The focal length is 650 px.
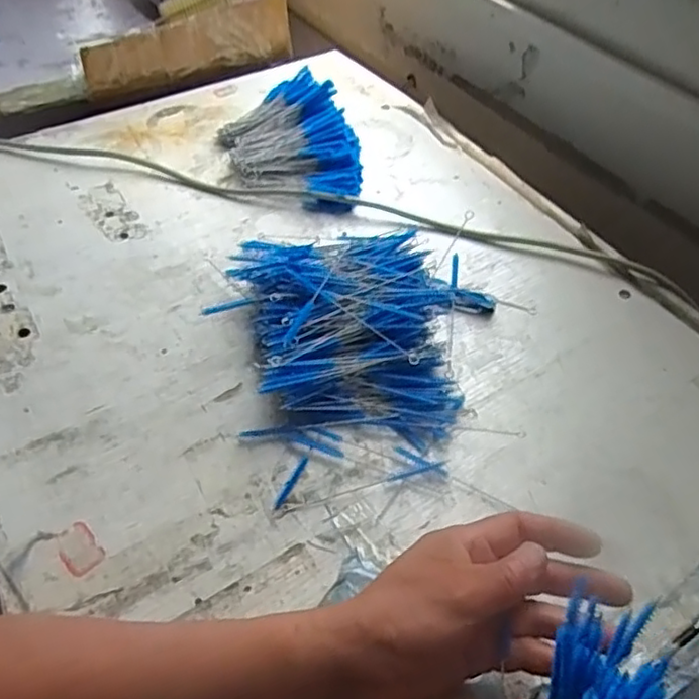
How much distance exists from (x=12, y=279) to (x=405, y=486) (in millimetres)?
415

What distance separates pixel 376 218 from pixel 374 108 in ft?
0.785

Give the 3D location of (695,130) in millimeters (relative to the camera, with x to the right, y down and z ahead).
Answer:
(356, -225, 670)

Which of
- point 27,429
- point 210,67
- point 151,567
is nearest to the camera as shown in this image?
point 151,567

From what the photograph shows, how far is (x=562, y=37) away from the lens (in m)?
0.739

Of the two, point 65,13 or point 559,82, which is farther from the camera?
point 65,13

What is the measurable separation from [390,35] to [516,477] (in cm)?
78.9

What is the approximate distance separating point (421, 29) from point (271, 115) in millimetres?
322

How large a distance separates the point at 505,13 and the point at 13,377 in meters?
0.675

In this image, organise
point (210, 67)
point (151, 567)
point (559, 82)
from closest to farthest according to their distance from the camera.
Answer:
point (151, 567) < point (559, 82) < point (210, 67)

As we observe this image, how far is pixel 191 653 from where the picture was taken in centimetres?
33.8

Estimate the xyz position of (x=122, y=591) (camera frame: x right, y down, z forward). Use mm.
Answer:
(-147, 156, 421)

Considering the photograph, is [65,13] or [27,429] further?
[65,13]

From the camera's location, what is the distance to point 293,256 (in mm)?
544

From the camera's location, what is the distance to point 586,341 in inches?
22.71

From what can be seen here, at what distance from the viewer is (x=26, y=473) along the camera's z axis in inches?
18.84

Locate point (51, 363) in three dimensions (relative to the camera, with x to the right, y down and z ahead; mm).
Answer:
(-250, 11, 546)

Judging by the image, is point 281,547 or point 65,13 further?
point 65,13

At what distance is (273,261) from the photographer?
1.791 feet

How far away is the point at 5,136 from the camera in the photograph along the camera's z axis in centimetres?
78.3

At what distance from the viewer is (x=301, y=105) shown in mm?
750

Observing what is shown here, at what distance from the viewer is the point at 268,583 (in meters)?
0.427

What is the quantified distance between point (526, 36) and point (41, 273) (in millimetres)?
605
